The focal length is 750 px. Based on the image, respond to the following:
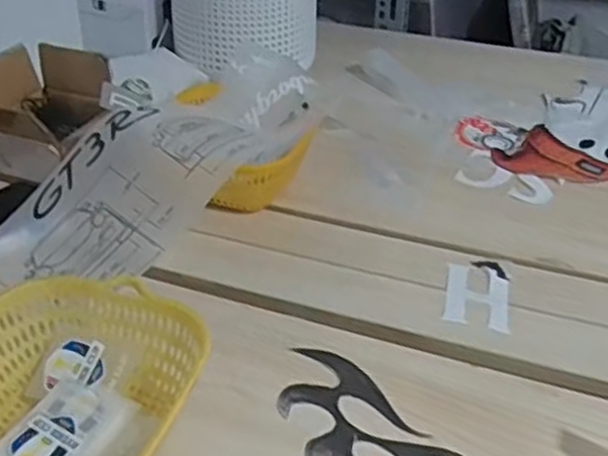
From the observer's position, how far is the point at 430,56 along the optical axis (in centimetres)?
114.6

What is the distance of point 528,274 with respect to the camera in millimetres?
695

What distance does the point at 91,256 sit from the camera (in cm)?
66.7

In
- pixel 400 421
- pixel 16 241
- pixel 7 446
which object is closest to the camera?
pixel 7 446

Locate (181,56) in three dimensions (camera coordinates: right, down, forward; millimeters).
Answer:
(-176, -246, 1051)

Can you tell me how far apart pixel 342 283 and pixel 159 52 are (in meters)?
0.530

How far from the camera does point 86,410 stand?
51.3cm

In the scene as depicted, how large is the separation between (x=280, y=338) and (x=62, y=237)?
0.225 m

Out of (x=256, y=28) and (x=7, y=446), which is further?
(x=256, y=28)

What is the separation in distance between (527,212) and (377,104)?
0.273 metres

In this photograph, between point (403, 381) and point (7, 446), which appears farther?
point (403, 381)

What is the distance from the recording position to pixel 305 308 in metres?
0.645

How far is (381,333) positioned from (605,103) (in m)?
0.572

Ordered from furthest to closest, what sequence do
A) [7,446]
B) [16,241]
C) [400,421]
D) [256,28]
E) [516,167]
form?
[256,28]
[516,167]
[16,241]
[400,421]
[7,446]

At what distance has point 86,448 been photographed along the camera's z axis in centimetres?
49.2

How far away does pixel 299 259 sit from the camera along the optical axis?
696 mm

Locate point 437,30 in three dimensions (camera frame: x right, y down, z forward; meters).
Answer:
(0.245, -0.361, 1.346)

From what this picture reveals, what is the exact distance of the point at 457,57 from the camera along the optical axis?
1147mm

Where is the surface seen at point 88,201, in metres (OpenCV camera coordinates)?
(-0.200, -0.025, 0.691)

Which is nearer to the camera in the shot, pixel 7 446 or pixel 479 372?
pixel 7 446

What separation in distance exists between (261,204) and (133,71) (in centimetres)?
35.6

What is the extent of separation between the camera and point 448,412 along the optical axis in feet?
1.821

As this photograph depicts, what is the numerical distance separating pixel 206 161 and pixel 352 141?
0.235 m
